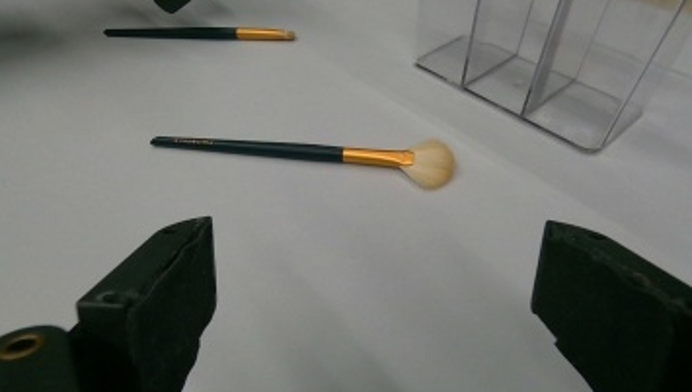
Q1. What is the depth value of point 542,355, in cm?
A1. 14.8

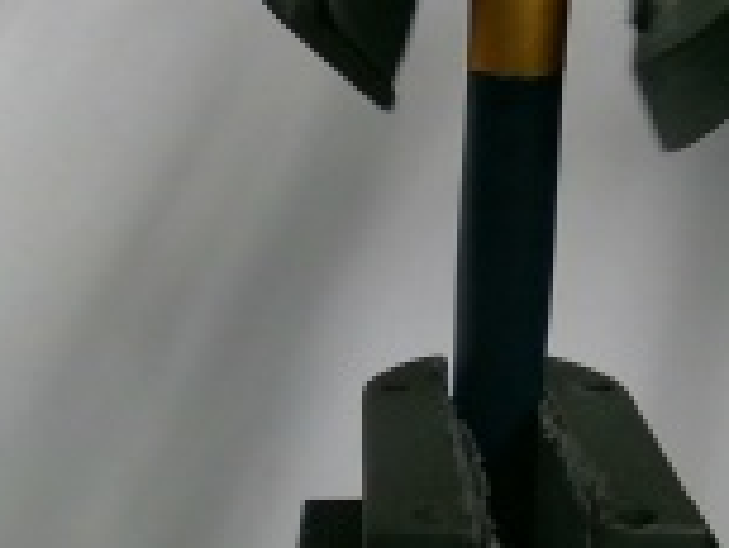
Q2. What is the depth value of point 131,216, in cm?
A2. 25.7

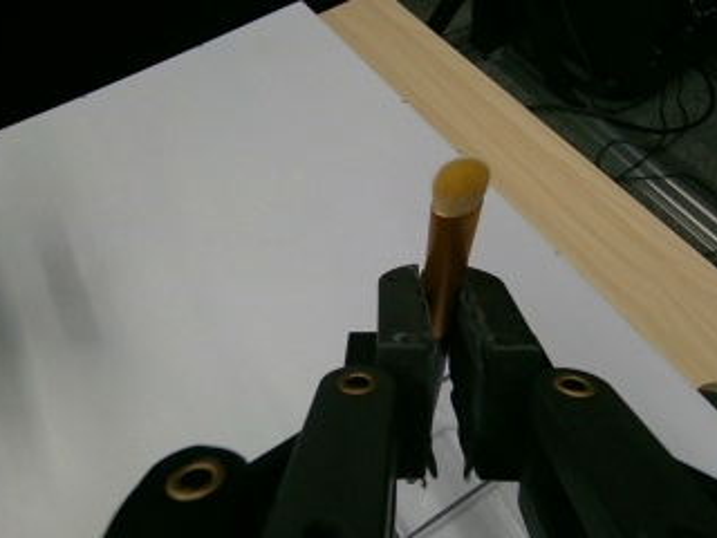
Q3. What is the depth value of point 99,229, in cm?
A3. 41.3

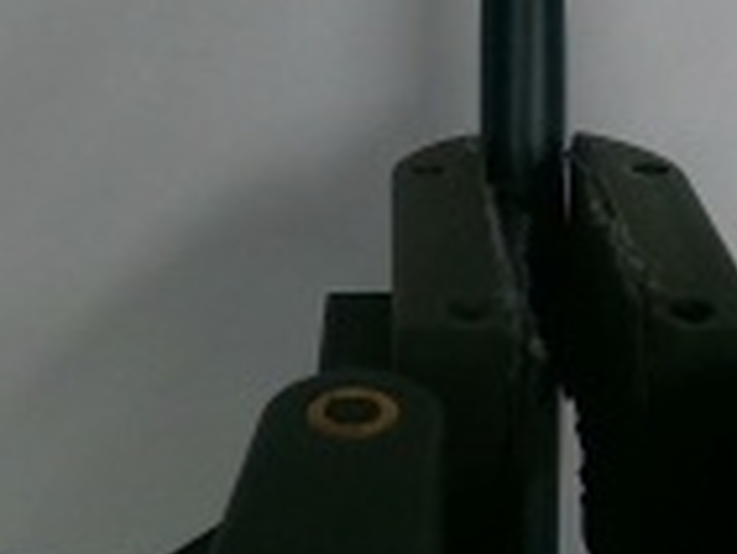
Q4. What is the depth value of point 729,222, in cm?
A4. 12.3

